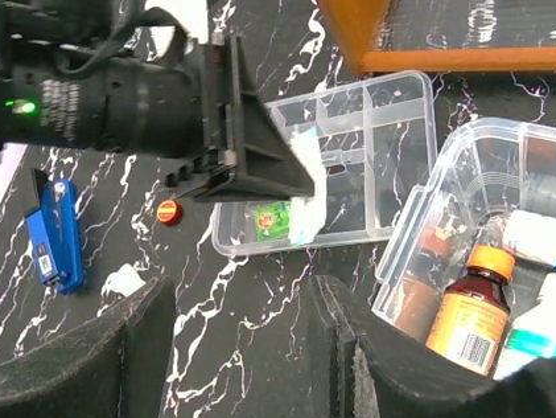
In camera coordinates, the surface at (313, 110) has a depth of 51.9 cm.
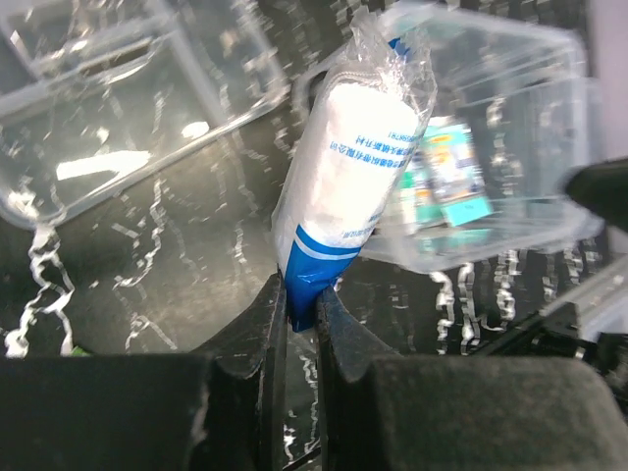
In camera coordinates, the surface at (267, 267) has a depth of 32.1 cm.
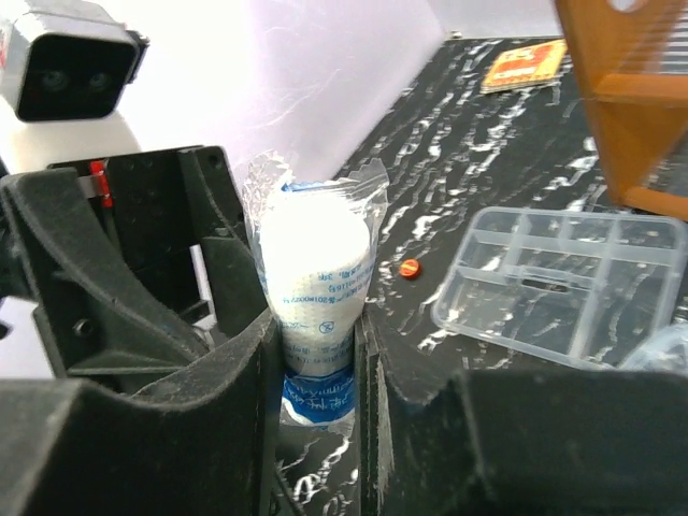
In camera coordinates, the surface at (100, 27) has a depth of 16.1 cm.
